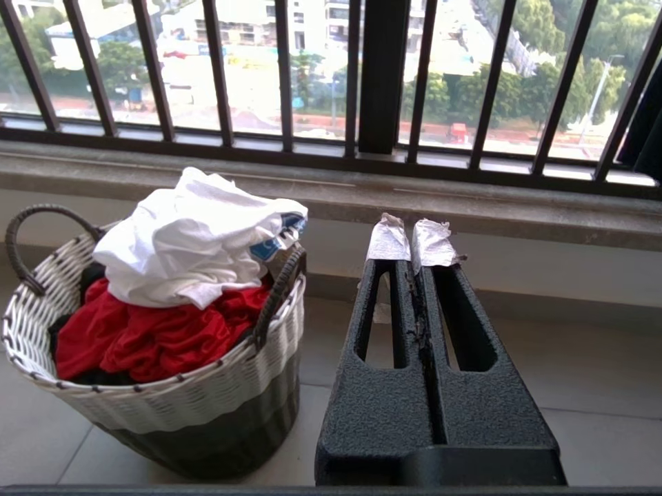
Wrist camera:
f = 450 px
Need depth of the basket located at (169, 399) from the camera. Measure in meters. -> 0.533 m
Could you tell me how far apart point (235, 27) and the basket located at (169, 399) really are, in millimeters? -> 674 mm
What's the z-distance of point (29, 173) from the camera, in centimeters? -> 100.6 cm
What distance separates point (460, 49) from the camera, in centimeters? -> 82.6 cm
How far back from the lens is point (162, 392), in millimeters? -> 514 mm
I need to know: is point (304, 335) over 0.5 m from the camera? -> Yes
